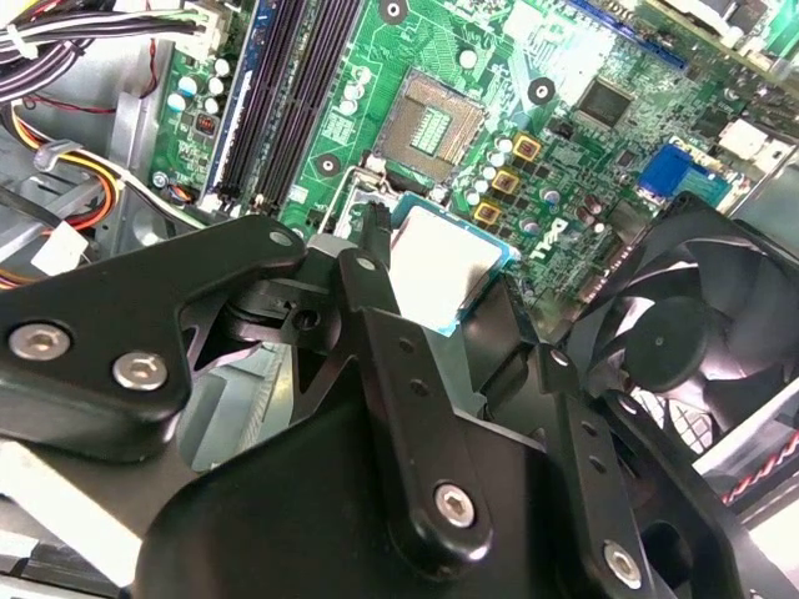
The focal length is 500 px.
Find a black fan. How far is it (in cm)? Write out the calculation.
Pixel: (699, 330)
Edges: (650, 391), (767, 244)
Apparent size = sqrt((767 - 650)**2 + (391 - 244)**2) = 188 px
Physical size ~ 6.2 cm
Depth = focal length * physical size / apparent size = 500 * 6.2 / 188 = 16.5 cm
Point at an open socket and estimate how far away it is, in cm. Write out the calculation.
Pixel: (436, 125)
Edges: (412, 168), (450, 89)
Apparent size = sqrt((450 - 412)**2 + (168 - 89)**2) = 88 px
Physical size ~ 4.0 cm
Depth = focal length * physical size / apparent size = 500 * 4.0 / 88 = 22.7 cm
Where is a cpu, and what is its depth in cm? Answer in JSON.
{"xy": [443, 265], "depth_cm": 14.9}
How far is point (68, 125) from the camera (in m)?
0.246
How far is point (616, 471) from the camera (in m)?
0.085
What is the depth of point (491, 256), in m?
0.148
